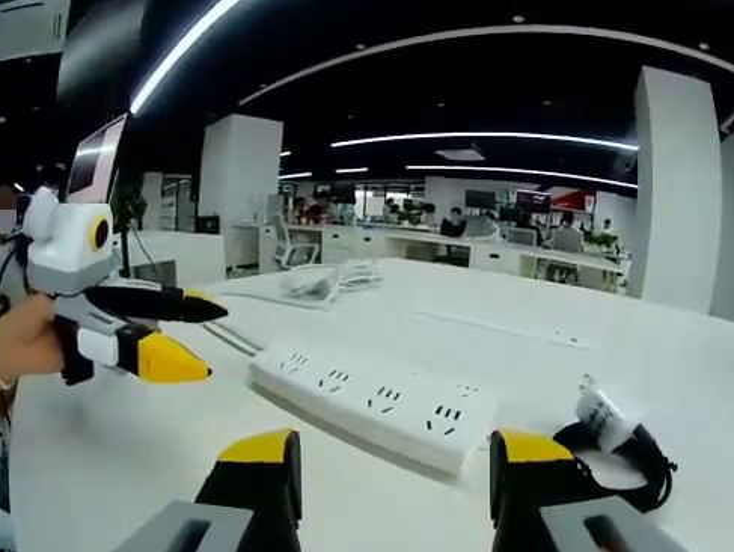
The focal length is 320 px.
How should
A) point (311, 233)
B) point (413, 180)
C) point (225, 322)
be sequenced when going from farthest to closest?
point (413, 180)
point (311, 233)
point (225, 322)

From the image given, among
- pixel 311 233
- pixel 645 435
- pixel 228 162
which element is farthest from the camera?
pixel 228 162

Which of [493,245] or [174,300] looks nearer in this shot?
[174,300]

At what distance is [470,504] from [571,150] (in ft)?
18.14

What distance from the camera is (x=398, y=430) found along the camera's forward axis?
18.2 cm

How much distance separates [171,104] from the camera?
363.0cm

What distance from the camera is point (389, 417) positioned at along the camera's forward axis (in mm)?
194

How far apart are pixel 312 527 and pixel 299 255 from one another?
343.3 centimetres

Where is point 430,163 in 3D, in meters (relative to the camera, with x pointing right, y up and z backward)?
(0.987, 1.822, -4.831)

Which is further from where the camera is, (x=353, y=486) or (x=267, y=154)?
(x=267, y=154)

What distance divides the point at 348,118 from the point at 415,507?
5351mm

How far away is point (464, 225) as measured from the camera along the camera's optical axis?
3225 millimetres

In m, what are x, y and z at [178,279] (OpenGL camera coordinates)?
(-1.266, -0.006, -1.864)

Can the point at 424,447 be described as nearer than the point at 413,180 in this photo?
Yes

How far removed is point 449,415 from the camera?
18.6 centimetres

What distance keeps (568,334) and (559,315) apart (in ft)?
0.36

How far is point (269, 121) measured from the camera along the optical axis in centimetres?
455.1

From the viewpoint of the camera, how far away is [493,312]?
53.1cm

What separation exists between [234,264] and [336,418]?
4.75m

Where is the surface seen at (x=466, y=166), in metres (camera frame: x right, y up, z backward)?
(1.587, 1.811, -4.805)

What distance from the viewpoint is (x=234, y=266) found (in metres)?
4.52

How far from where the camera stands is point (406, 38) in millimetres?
2442

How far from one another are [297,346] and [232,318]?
202 millimetres
